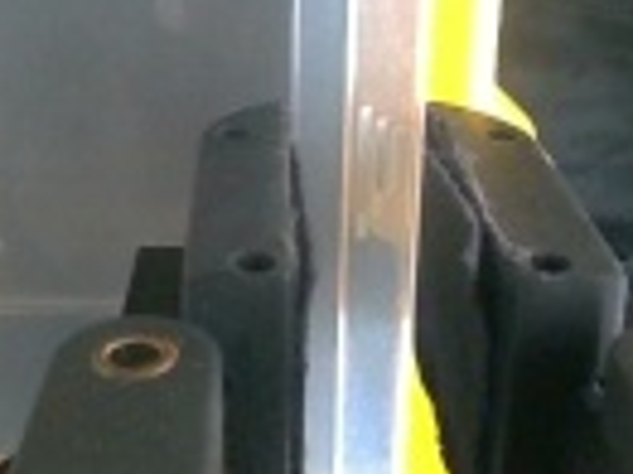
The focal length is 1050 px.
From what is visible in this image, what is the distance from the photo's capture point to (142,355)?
0.07 metres

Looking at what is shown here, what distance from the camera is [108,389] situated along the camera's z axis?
68 millimetres

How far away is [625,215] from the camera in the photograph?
2.17 meters

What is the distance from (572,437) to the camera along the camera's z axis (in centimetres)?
8.3

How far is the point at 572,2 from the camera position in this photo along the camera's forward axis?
2004mm

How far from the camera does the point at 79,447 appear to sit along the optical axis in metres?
0.06
